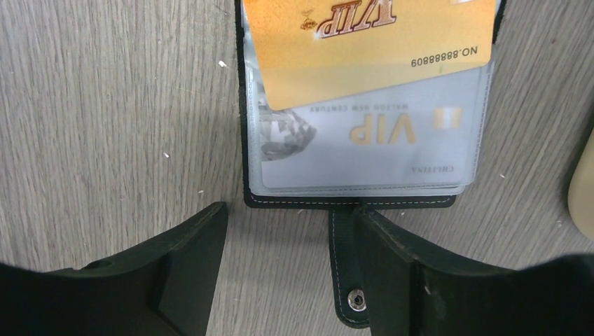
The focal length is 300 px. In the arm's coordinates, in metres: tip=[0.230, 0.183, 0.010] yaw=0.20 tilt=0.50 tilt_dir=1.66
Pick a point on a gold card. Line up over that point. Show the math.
Gold card: at (365, 49)
Where the gripper would land: (286, 208)
Offset right in the image ≈ 0.028 m
Offset up in the image ≈ 0.073 m
Image right, in the arm's axes = (cos(yaw), sin(yaw)) = (cos(0.20), sin(0.20)) = (0.980, 0.199)
Image up, in the arm's axes = (-sin(yaw), cos(yaw)) = (-0.199, 0.980)
Move = offset right · image right + offset up · image up = 0.028 · (0.980, 0.199) + 0.073 · (-0.199, 0.980) = (0.013, 0.077) m
Target = tip + move = (0.230, 0.183) + (0.013, 0.077) = (0.243, 0.260) m
Distance to move = √(0.013² + 0.077²) = 0.078 m
Lined up to begin with (within 0.02 m)? 0.078 ≥ 0.02, so no
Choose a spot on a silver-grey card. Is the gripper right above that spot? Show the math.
Silver-grey card: at (365, 147)
Where the gripper would land: (286, 208)
Offset right in the image ≈ 0.031 m
Offset up in the image ≈ 0.036 m
Image right, in the arm's axes = (cos(yaw), sin(yaw)) = (cos(0.20), sin(0.20)) = (0.980, 0.199)
Image up, in the arm's axes = (-sin(yaw), cos(yaw)) = (-0.199, 0.980)
Move = offset right · image right + offset up · image up = 0.031 · (0.980, 0.199) + 0.036 · (-0.199, 0.980) = (0.023, 0.041) m
Target = tip + move = (0.230, 0.183) + (0.023, 0.041) = (0.253, 0.224) m
Distance to move = √(0.023² + 0.041²) = 0.047 m
Lined up (within 0.02 m)? 0.047 ≥ 0.02, so no
